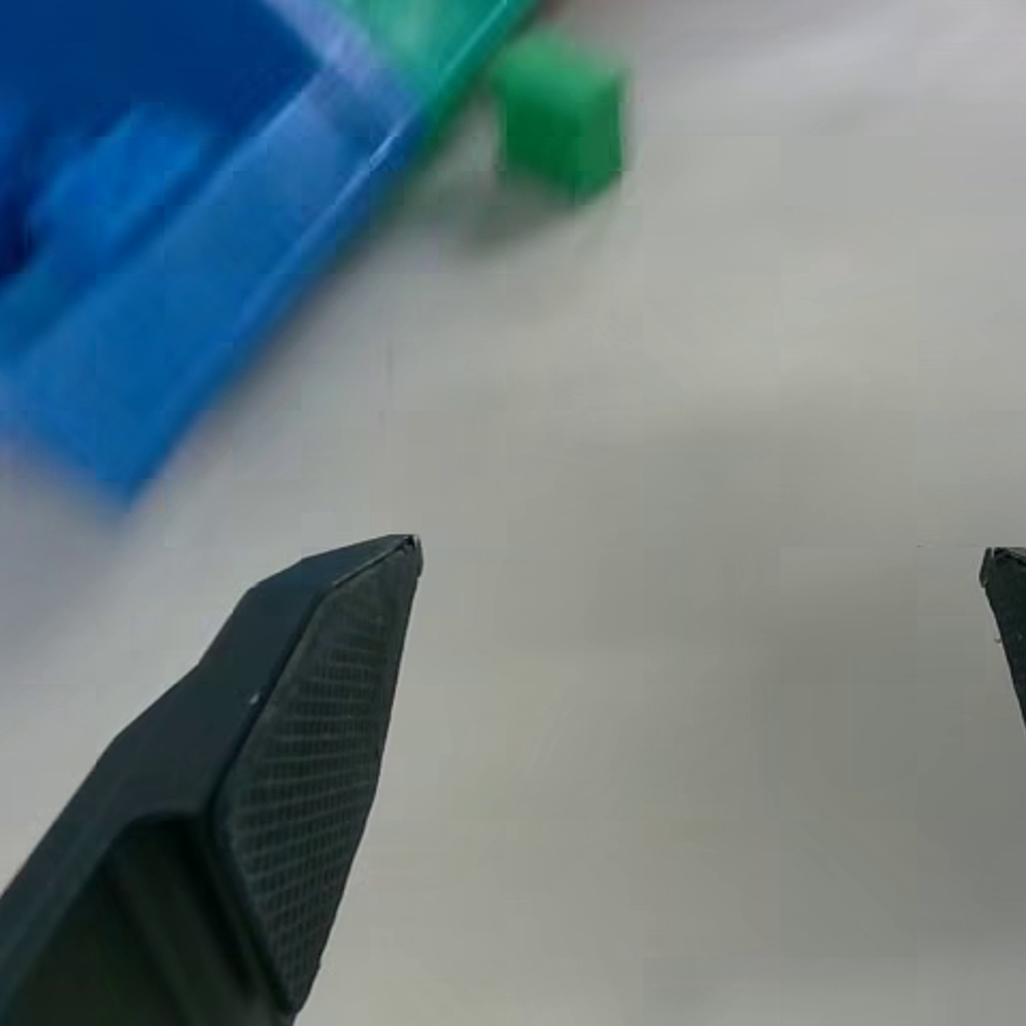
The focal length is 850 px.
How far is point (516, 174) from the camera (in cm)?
24.7
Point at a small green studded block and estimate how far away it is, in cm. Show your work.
Position in the image: (561, 95)
Edge pixels: (500, 113), (624, 116)
Size in pixels = √((624 - 500)² + (116 - 113)²) = 124 px
True size ≈ 3.4 cm
Distance from the camera = focal length × true size / size in pixels = 850 × 3.4 / 124 = 23.3 cm
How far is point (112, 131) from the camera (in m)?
0.220
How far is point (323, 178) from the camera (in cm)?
18.6
